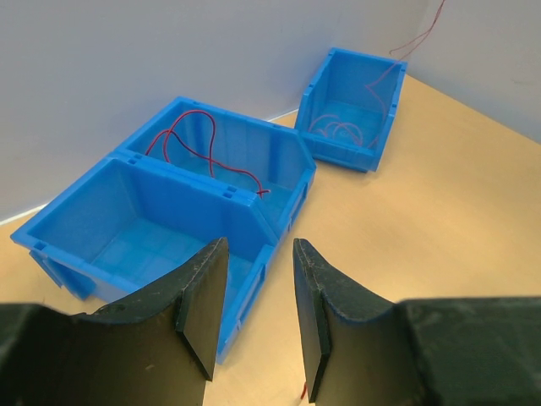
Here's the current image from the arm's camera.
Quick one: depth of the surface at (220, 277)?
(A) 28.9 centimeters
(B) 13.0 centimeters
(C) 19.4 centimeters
B
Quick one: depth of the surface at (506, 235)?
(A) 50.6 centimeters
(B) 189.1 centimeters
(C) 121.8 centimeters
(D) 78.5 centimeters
A
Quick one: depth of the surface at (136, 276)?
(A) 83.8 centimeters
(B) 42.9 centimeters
B
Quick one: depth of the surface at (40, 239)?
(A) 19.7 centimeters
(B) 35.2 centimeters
B
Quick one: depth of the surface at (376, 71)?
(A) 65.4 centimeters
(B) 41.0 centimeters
A
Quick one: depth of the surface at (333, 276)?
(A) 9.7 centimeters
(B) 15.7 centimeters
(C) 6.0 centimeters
A
